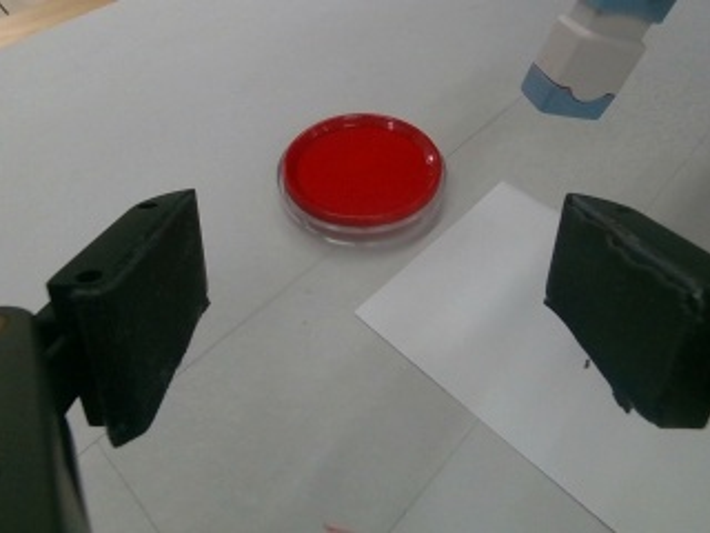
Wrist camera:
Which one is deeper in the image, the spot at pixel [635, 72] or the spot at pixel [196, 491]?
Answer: The spot at pixel [635, 72].
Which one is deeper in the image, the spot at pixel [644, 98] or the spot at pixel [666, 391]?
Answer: The spot at pixel [644, 98].
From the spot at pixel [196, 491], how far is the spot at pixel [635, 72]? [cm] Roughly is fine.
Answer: 33 cm.
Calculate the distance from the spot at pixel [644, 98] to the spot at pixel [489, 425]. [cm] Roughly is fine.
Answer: 23 cm.
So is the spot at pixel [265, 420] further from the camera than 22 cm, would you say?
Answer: No.
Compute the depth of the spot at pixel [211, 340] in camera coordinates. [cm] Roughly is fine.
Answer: 19 cm.
